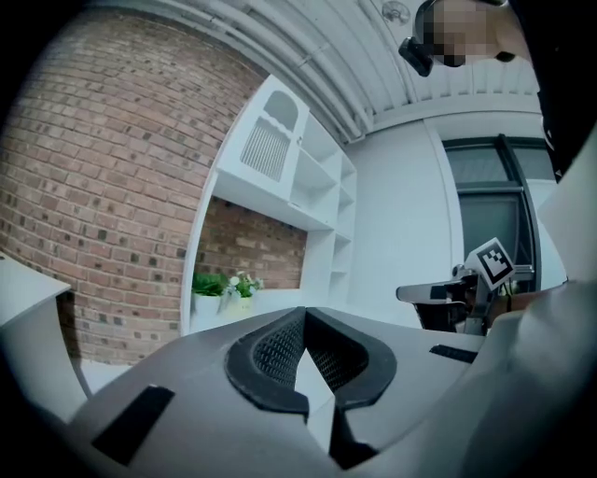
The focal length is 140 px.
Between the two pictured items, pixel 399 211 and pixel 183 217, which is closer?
pixel 183 217

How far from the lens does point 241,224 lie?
0.75 m

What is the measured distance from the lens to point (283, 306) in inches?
32.75

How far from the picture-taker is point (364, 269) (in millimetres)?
1216

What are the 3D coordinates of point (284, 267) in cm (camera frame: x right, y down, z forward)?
(-12.3, 20.9, 97.1)

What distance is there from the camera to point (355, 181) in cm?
116.8

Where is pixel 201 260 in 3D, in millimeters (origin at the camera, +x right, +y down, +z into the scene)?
(-485, 108, 593)

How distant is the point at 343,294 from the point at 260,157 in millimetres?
1018

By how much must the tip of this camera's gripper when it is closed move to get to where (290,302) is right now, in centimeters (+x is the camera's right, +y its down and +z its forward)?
(-8.1, 37.0, 76.7)

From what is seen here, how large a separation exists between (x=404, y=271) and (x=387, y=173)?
98.7 centimetres

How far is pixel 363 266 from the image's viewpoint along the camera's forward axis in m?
1.23

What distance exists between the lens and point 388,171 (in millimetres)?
1257

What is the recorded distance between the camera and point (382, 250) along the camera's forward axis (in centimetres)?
114.7

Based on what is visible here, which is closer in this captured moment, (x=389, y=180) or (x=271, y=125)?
(x=271, y=125)

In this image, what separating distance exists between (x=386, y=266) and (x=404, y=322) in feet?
1.60

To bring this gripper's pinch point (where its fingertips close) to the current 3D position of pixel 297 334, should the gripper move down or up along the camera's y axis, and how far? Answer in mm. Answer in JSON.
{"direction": "down", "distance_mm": 19}

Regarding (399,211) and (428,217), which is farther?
(399,211)

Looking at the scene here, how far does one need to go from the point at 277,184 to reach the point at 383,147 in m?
1.57

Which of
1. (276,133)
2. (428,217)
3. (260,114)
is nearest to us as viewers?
(260,114)

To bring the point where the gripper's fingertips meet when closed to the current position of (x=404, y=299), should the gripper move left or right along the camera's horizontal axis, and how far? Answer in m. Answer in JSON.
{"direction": "right", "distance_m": 0.159}

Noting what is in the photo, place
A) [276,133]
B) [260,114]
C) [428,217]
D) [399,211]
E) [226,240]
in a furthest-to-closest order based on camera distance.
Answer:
[399,211] → [428,217] → [226,240] → [276,133] → [260,114]

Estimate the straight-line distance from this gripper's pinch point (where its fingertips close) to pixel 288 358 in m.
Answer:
0.05

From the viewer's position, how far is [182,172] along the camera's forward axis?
0.51m

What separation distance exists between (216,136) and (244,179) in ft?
1.62

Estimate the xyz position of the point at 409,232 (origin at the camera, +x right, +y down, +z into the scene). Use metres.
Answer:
(0.913, -0.040, 1.032)

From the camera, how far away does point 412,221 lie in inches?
40.42

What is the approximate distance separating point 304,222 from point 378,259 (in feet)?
2.58
